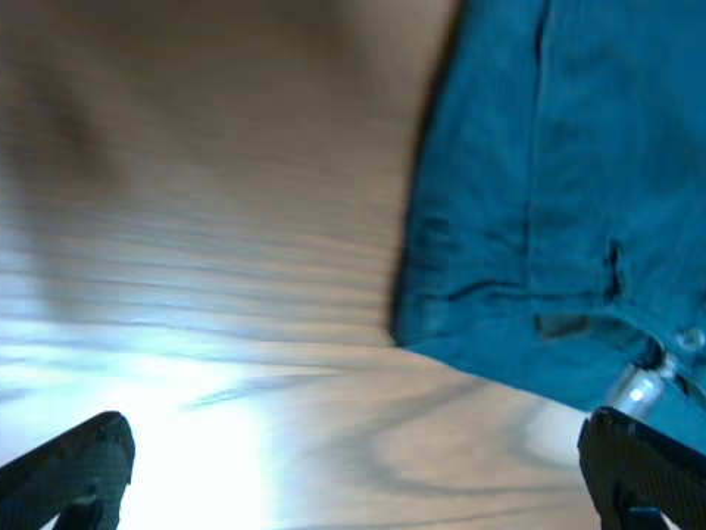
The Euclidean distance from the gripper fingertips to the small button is 11.4 in.
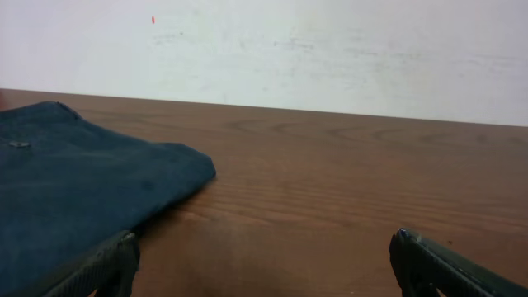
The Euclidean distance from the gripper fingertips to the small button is 13.2 in.
